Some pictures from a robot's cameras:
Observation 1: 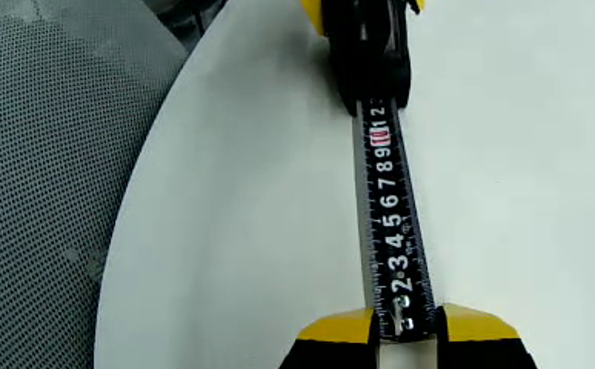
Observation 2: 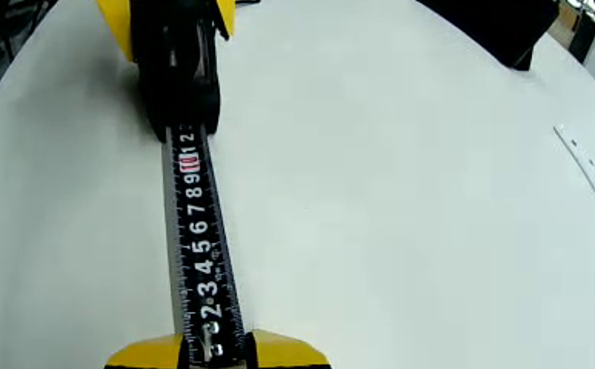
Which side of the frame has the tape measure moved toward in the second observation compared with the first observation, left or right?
left
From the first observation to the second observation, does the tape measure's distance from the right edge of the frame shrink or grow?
grow
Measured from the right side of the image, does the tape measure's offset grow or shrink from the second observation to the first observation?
shrink
